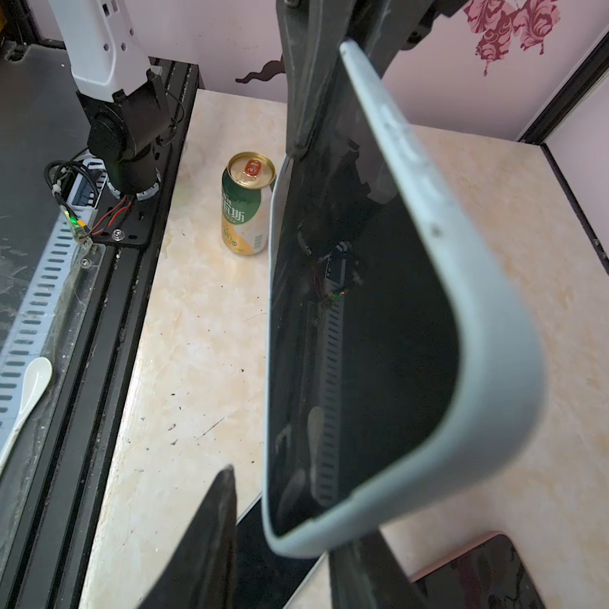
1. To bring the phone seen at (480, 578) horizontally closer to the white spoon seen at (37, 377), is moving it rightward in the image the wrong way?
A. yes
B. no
A.
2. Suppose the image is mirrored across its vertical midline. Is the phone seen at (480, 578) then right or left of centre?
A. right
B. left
B.
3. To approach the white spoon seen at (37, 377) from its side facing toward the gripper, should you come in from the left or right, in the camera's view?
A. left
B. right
B.
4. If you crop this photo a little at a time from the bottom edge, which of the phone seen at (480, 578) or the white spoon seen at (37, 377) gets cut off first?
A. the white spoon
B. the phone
B.
